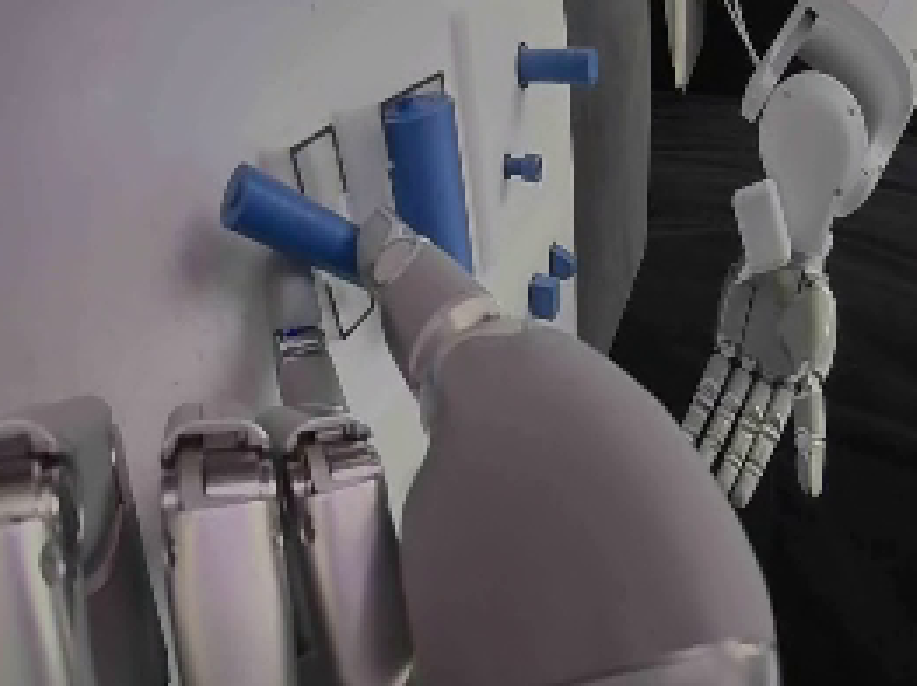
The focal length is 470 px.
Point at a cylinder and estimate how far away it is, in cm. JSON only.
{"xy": [421, 138], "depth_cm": 15.1}
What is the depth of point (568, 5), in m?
0.32
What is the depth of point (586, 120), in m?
0.38
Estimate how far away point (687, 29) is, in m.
1.29
